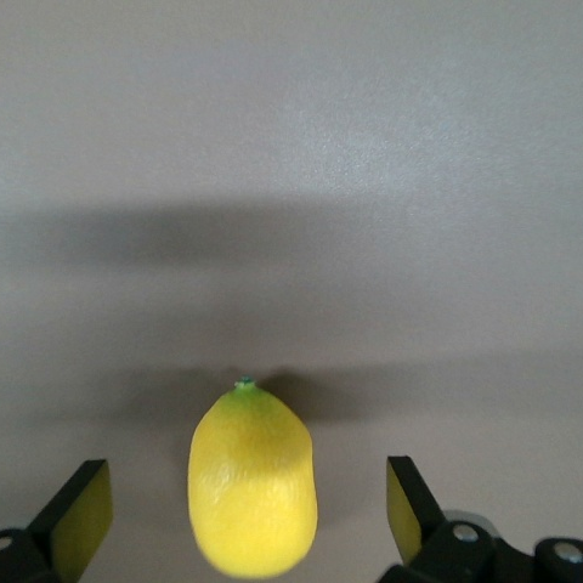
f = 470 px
> What's the distance from the claw tips to the lemon?
About 0.034 meters from the lemon.
